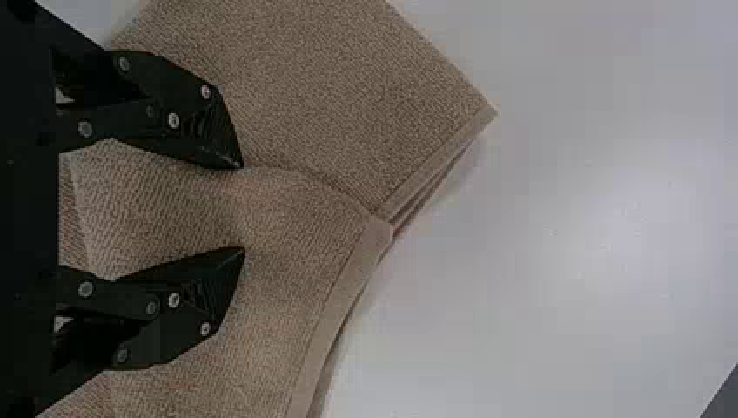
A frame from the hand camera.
Depth to pixel (411, 168), please. I need it in cm. Return JSON. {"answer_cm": 21}
Depth to pixel (267, 49), please. I need it in cm. Return JSON. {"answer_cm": 21}
Depth to pixel (530, 392), please. I need it in cm. Return JSON. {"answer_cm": 24}
